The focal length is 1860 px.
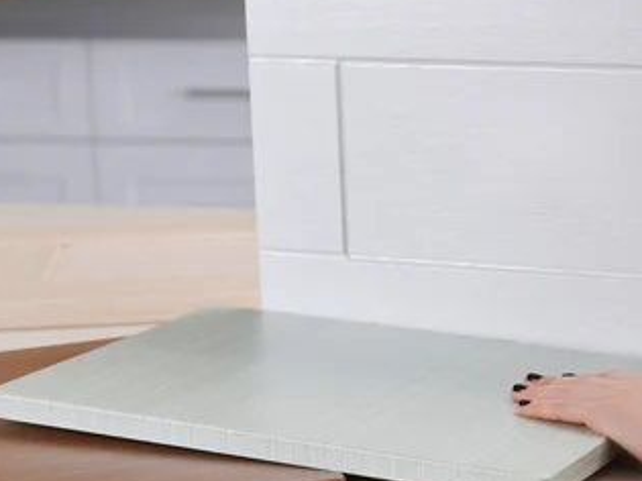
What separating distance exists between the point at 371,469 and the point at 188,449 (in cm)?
14

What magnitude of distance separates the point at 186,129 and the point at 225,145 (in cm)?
7

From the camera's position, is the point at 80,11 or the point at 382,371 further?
the point at 80,11

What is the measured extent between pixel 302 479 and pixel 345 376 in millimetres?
161

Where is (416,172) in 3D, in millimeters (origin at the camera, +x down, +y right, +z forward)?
(-49, 69, 1334)

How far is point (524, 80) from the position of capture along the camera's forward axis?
1.28 m

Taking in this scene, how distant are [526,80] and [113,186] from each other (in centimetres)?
195

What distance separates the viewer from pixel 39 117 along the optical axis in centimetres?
316

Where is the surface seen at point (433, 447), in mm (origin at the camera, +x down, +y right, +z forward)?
(122, 66, 1094)

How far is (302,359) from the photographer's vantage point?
1.27 m

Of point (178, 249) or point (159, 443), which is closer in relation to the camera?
point (159, 443)

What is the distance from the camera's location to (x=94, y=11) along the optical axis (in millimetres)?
3135

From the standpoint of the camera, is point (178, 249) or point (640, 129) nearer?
point (640, 129)

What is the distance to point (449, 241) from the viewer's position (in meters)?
1.34

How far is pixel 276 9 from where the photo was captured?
136cm

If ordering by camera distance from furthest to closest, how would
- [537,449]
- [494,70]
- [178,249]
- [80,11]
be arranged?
1. [80,11]
2. [178,249]
3. [494,70]
4. [537,449]

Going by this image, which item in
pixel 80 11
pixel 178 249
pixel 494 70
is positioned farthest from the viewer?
pixel 80 11

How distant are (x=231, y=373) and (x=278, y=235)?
0.62ft

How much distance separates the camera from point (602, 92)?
4.10 feet

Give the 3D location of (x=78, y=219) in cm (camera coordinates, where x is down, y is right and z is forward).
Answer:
(-2, -24, 184)

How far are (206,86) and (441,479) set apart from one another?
2068 millimetres

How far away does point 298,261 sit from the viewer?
1.40 meters

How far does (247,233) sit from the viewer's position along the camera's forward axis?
5.62 feet
